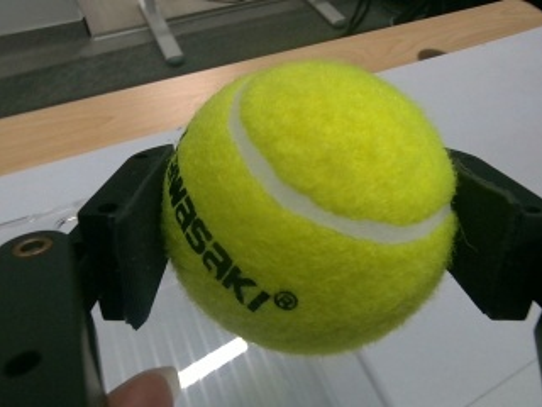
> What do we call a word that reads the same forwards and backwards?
A word that reads the same both ways is called a palindrome.
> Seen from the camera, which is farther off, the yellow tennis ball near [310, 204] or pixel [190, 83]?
Pixel [190, 83].
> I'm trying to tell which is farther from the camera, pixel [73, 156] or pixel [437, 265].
Pixel [73, 156].
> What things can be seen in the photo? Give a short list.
Tennis ball, black gripper jaws, fingertip, clear plastic, table
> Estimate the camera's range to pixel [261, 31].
1.626 m.
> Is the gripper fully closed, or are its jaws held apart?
Held apart, around a ball
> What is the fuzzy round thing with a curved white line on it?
It is a tennis ball.
